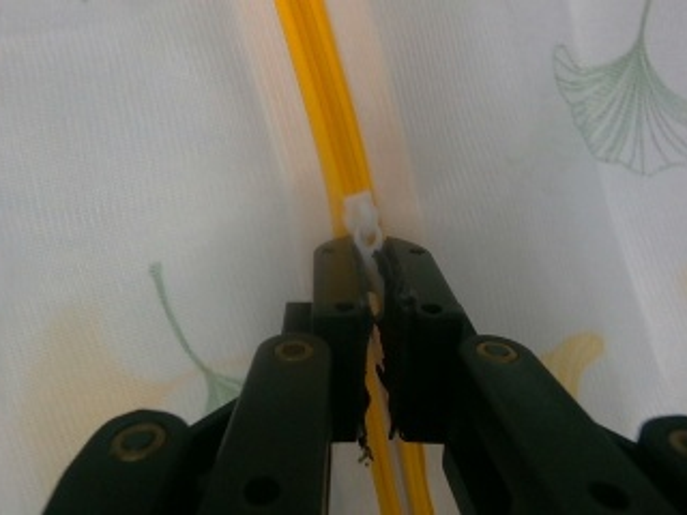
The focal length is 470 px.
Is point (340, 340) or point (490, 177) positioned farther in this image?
point (490, 177)

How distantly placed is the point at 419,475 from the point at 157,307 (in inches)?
2.90

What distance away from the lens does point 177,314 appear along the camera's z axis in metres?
0.116

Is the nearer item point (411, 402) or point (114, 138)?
point (411, 402)

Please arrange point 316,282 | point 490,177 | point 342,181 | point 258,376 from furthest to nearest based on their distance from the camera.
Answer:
point 490,177 → point 342,181 → point 316,282 → point 258,376

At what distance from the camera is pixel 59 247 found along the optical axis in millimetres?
112

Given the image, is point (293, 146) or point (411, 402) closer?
point (411, 402)

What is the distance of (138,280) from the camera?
115mm

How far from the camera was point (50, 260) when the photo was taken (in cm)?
11.1

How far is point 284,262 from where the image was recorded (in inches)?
4.80

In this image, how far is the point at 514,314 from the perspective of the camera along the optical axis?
0.430ft

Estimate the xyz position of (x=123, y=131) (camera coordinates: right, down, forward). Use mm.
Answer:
(-56, -32, 115)

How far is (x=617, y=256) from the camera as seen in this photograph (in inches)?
5.36

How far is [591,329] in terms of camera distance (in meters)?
0.135

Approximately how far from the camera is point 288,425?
0.056m

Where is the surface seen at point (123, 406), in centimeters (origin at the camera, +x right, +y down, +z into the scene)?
(-5.5, 3.7, 11.3)

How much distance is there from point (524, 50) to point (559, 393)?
0.343ft

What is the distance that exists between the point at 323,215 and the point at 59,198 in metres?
0.066

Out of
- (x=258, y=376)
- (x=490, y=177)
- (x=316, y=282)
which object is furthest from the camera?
(x=490, y=177)

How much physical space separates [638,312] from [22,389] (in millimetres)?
166

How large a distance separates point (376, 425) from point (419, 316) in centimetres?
3.6

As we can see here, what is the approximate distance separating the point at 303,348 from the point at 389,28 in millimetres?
95

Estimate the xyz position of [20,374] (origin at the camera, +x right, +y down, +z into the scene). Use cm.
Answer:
(-7.9, 2.8, 10.9)
